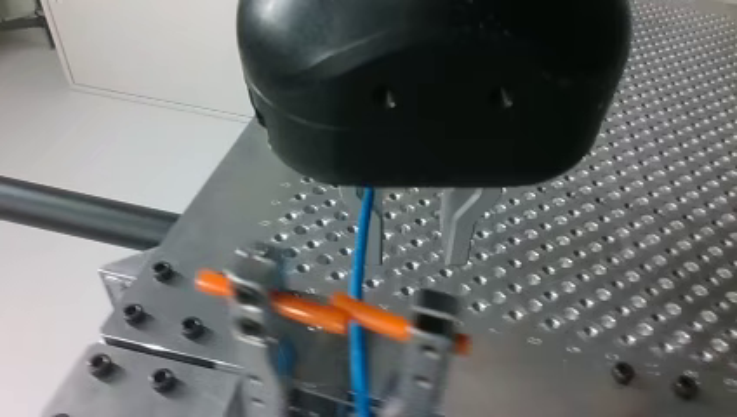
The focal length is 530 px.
By how much does the camera's distance to point (332, 242) exceed its distance to point (136, 351) (cm)?
By about 6.5 cm.
What's farther from the viewpoint: point (678, 23) or point (677, 285)?
Farther: point (678, 23)
Can you tell how far point (185, 145) is from the camera (cm)?
The camera is 154.8 cm from point (185, 145).
What is the Euclidean distance between point (677, 285) and point (345, 270) (cm)?
I'd say 19.9 cm.
Is point (345, 270) nearer to the point the photo was taken from than point (136, 311)?
No.
What is the distance between point (678, 23) and point (185, 145), measured point to point (cm)?
The distance is about 128.5 cm.
